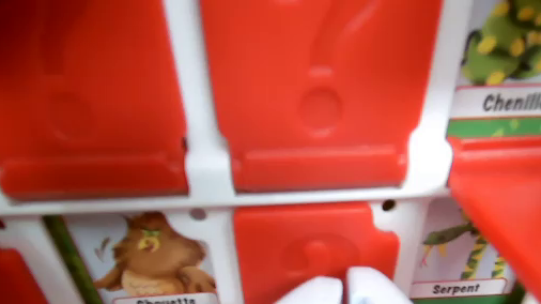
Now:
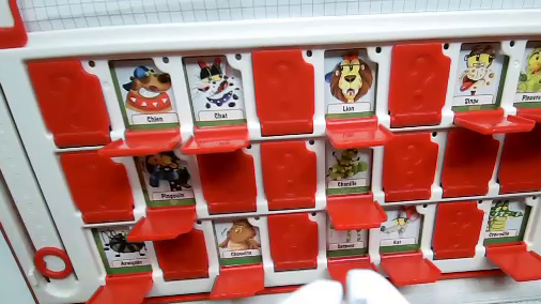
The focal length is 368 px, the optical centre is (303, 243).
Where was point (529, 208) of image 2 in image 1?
out of view
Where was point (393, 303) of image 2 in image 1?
on the gripper
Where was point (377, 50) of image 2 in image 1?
out of view
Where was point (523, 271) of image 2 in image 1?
out of view
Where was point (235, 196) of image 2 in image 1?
[99, 133]
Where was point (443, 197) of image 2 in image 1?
out of view
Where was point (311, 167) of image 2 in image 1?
[418, 12]
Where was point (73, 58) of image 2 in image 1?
out of view
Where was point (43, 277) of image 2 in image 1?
out of view
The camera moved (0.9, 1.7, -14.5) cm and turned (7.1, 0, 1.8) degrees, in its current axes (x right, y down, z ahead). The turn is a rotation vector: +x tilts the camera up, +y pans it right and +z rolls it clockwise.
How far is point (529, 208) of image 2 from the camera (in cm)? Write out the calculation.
Same point in image 1: out of view, so can't triangulate
Estimated depth ≈ 21.9 cm
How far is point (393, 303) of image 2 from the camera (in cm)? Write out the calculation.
Same point in image 1: it moves with the camera, so can't triangulate
Estimated depth ≈ 8.8 cm
